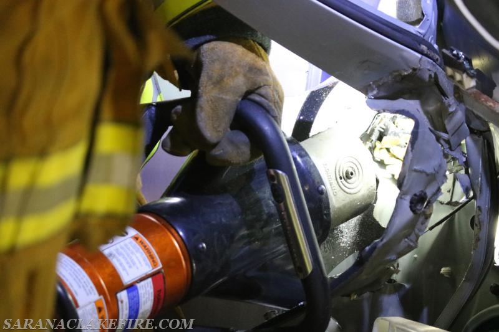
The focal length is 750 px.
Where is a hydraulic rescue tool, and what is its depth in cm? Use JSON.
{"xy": [227, 234], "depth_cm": 99.2}
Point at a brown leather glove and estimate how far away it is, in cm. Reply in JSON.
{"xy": [222, 99], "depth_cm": 90.3}
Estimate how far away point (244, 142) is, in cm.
93.6
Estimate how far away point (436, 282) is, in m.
1.34
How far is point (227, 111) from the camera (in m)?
0.91
